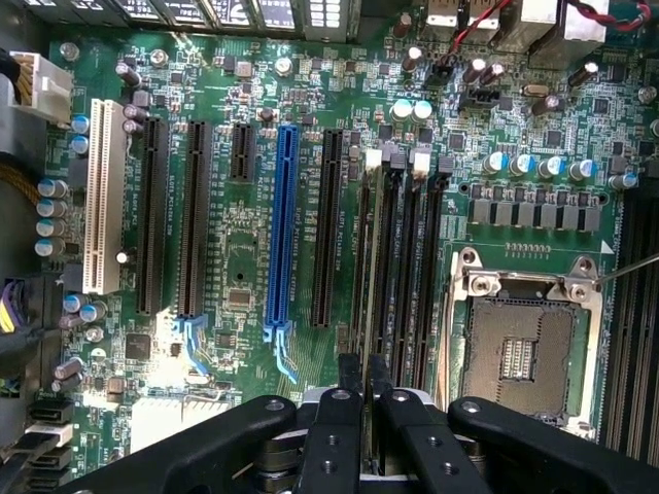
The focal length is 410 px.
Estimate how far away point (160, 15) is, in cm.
17.6
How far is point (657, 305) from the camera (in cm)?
19.0
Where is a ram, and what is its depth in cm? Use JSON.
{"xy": [371, 258], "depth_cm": 18.7}
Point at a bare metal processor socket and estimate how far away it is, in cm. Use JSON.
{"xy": [520, 341], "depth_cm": 19.1}
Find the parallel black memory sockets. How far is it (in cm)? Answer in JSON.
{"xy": [411, 268], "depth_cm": 18.8}
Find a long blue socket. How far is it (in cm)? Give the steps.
Location: (280, 227)
Endpoints: (279, 367), (282, 125)
Size in the image = sqrt((282 - 279)**2 + (367 - 125)**2) = 242 px
Actual size ~ 10.7 cm
Depth = focal length * actual size / size in the image = 410 * 10.7 / 242 = 18.1 cm
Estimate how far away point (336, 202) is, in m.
0.185
